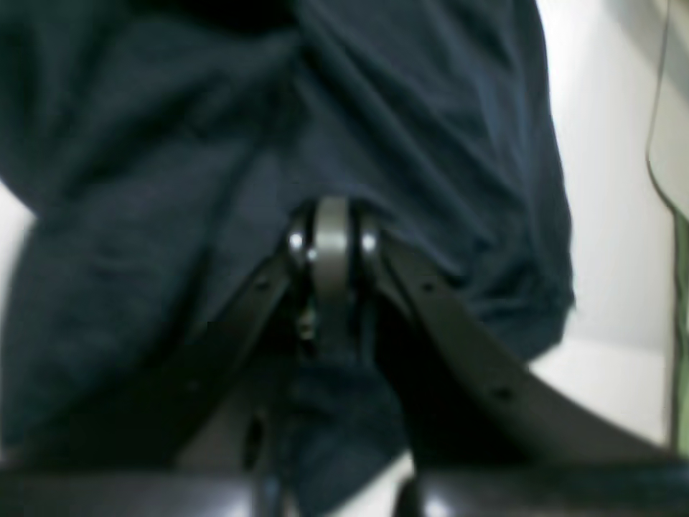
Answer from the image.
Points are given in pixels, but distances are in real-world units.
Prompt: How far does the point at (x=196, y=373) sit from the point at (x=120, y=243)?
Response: 8.1 cm

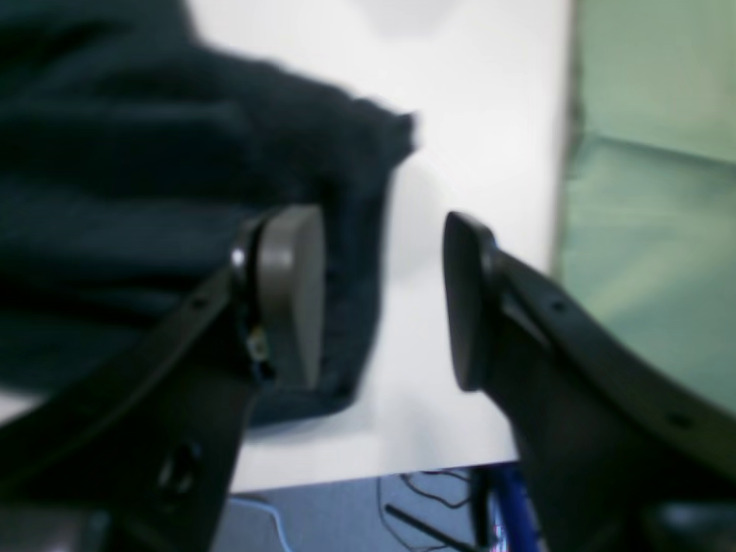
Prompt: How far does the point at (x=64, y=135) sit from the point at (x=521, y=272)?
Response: 15.4 cm

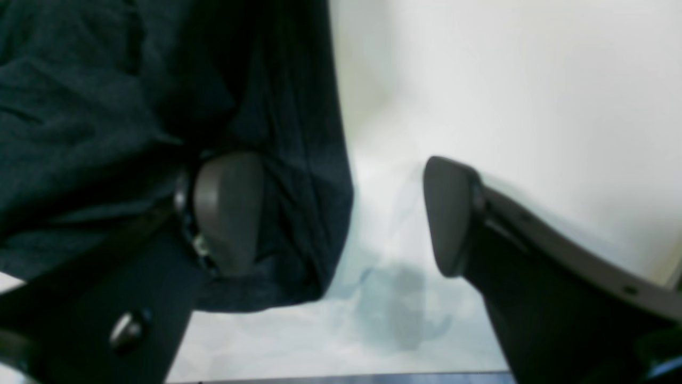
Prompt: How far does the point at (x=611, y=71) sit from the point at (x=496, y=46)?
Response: 4.1 cm

